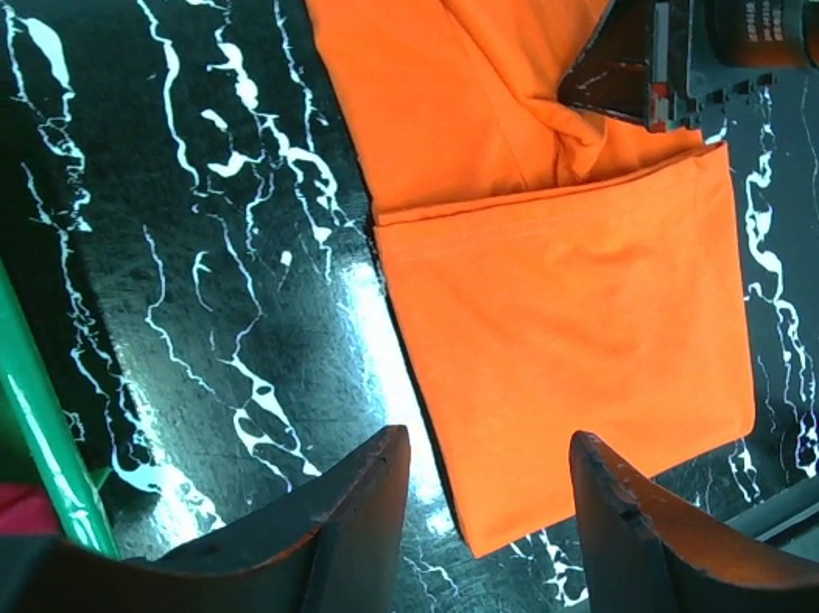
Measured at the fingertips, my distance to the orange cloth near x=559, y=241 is 0.199 m.
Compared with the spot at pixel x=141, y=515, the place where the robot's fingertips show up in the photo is higher.
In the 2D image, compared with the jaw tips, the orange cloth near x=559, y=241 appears higher.
